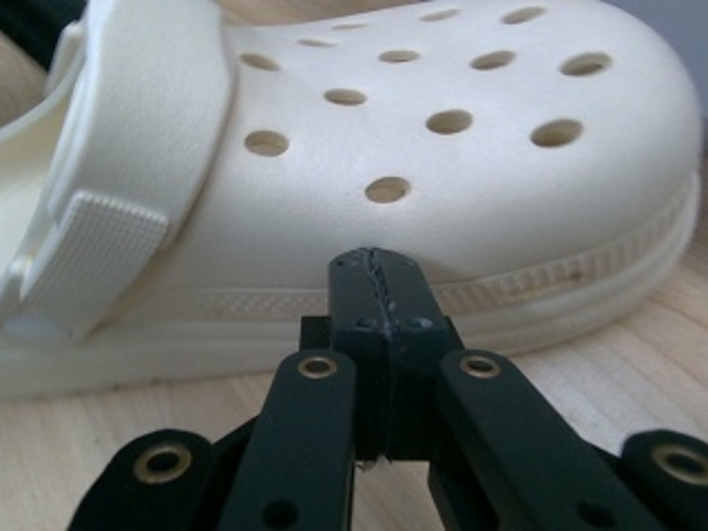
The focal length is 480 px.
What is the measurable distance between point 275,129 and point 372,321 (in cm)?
4.6

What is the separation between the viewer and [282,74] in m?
0.121

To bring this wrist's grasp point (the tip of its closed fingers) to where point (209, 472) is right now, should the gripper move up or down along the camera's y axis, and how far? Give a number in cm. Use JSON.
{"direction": "down", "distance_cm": 1.7}

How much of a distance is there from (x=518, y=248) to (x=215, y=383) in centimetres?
10.7

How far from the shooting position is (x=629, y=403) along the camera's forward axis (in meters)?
0.131

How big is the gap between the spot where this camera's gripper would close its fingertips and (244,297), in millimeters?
29

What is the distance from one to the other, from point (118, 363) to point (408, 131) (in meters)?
0.111

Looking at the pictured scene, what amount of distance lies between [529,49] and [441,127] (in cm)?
3.7

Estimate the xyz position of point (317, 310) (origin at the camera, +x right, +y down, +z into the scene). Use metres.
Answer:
(-0.009, 0.011, 0.118)

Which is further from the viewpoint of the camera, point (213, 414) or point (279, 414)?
point (213, 414)

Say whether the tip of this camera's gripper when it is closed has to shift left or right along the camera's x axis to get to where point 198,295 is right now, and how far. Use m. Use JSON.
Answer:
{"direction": "left", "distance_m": 0.040}

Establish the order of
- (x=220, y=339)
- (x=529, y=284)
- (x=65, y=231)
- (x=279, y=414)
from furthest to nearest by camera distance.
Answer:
(x=220, y=339)
(x=529, y=284)
(x=65, y=231)
(x=279, y=414)

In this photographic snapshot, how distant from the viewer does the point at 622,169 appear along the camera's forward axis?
0.317 ft

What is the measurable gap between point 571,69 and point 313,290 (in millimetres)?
82

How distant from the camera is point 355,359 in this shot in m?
0.078

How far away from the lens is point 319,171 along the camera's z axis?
0.098 meters

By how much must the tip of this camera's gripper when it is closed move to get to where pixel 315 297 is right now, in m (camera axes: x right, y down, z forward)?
(-0.013, 0.001, 0.001)

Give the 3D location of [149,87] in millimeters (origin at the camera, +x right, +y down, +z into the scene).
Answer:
(-41, -36, 94)

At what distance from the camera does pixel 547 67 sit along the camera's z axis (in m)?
0.117

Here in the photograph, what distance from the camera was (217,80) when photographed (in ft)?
0.364

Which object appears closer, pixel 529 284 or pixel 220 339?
pixel 529 284

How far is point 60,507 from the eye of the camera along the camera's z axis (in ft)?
0.486

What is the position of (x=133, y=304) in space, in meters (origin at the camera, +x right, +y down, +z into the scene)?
(-0.055, 0.010, 0.117)

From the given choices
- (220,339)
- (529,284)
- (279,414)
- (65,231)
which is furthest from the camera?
(220,339)

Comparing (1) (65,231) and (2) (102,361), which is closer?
(1) (65,231)

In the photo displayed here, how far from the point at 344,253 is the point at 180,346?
0.063 m

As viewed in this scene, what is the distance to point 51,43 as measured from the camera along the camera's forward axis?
15.0 centimetres
